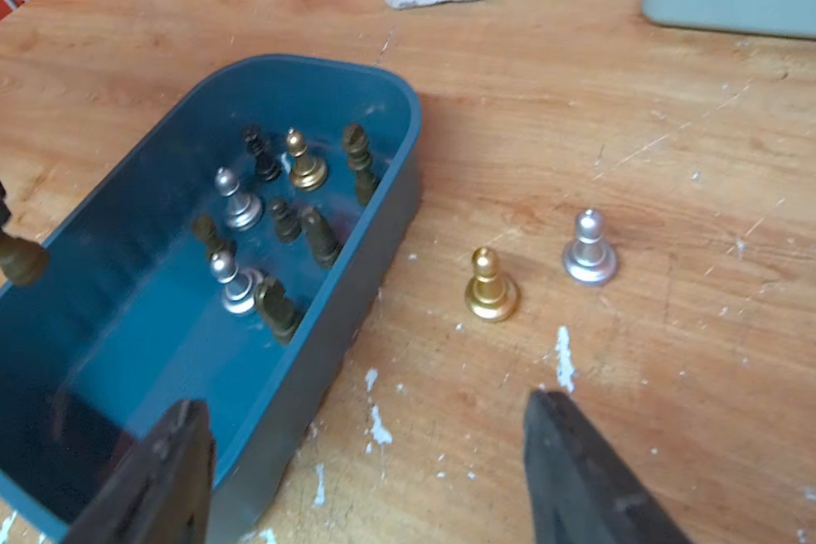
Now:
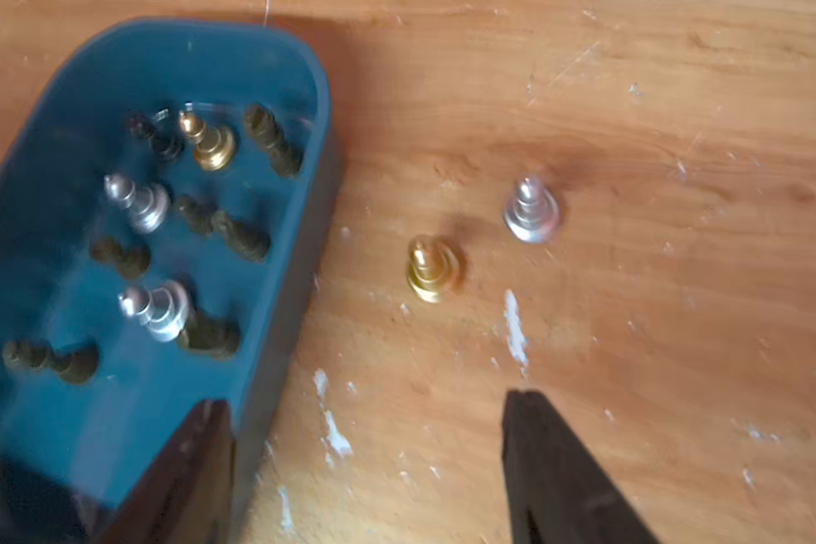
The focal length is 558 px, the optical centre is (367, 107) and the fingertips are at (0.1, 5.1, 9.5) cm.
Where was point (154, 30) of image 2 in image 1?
[280, 64]
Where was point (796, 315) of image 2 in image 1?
out of view
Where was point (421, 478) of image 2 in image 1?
[458, 480]
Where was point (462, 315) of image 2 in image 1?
[514, 342]
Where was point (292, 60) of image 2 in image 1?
[391, 98]
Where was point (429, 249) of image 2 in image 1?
[491, 265]
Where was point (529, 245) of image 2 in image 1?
[585, 290]
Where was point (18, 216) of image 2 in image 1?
[131, 201]
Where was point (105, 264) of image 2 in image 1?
[201, 240]
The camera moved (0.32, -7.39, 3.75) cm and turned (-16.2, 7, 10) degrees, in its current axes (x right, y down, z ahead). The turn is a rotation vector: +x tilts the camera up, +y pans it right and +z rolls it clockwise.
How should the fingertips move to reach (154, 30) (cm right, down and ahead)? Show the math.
Match in image 1: (280, 64)
Lens distortion: small
Without the rotation = (280, 64) rotated by (16.2, -7, -10) degrees = (179, -82)
Parallax in y = -82 - 30 = -112 px
Pixels from centre = -82 - 107 = -189 px
Depth = (focal length × move down - pixels from centre × move ahead) / parallax = (558 × (-7.39) - (-189) × 3.75) / (-112) = (-4123.62 - (-708.75)) / (-112) = -3414.87 / (-112) = 30.5 cm
Right of the camera ≈ -11.6 cm
Down from the camera ≈ -3.9 cm
Offset = (right, down, depth) - fingertips = (-11.6, -3.9, 30.5) - (0.1, 5.1, 9.5) = (-11.7, -9.0, 21.0) cm
Between the fingers? no
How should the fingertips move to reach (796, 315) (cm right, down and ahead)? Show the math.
Match in image 1: out of view, so can't triangulate
Depth ≈ 22.2 cm
Right of the camera ≈ 17.1 cm
Down from the camera ≈ 7.8 cm
Offset = (right, down, depth) - fingertips = (17.1, 7.8, 22.2) - (0.1, 5.1, 9.5) = (17.0, 2.7, 12.7) cm
Between the fingers? no
